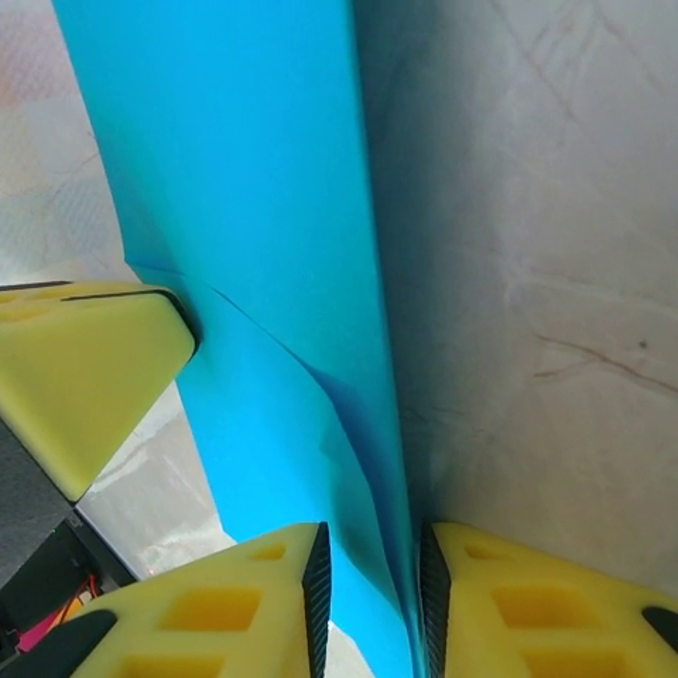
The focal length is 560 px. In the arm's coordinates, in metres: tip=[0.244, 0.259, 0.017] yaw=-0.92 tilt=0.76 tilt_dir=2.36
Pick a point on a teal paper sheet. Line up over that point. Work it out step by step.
Teal paper sheet: at (223, 105)
Where the gripper would land: (386, 540)
Error right in the image: about -0.033 m
Error up in the image: about 0.065 m
Image right, in the arm's axes = (cos(yaw), sin(yaw)) = (cos(-0.92), sin(-0.92)) = (0.606, -0.796)
Image up, in the arm's axes = (-sin(yaw), cos(yaw)) = (0.796, 0.606)
Move = error right * image right + error up * image up = -0.033 * (0.606, -0.796) + 0.065 * (0.796, 0.606) = (0.032, 0.066) m
New position = tip + move = (0.244, 0.259) + (0.032, 0.066) = (0.276, 0.325) m
Length of the move = sqrt(0.032^2 + 0.066^2) = 0.073 m
Already lined up (within 0.02 m)? 0.073 >= 0.02, so no
